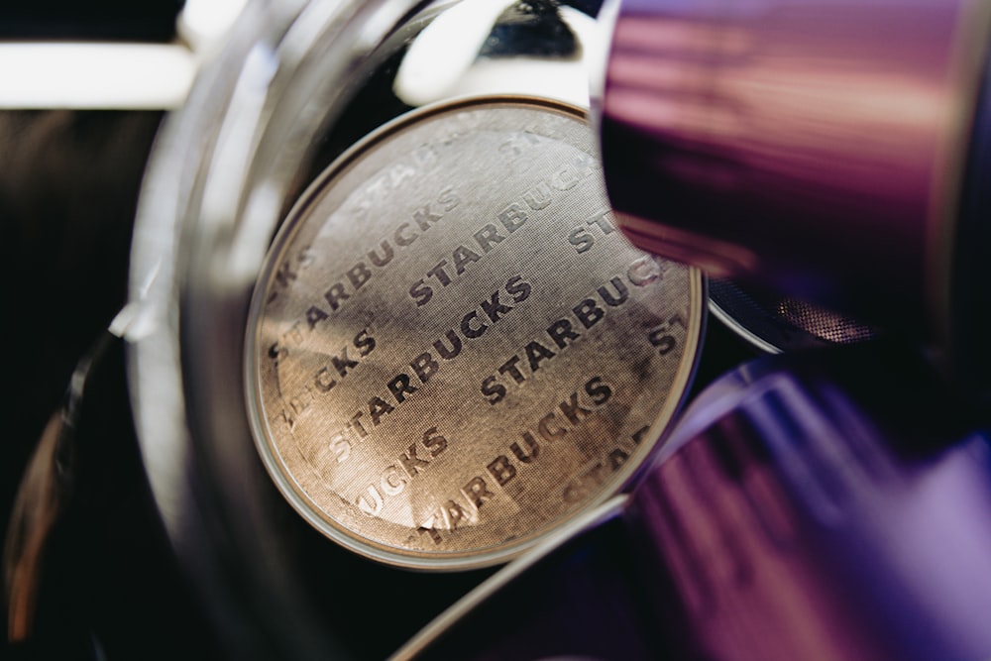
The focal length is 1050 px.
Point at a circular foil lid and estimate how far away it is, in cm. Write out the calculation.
Position in the image: (463, 339)
Edges: (360, 549), (574, 109)
Size in pixels = √((574 - 360)² + (549 - 109)²) = 489 px
Physical size ≈ 3.6 cm
Depth = focal length · physical size / size in pixels = 1050 · 3.6 / 489 = 7.7 cm
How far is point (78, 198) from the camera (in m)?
0.105
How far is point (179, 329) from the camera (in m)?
0.082
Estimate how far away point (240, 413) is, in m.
0.081
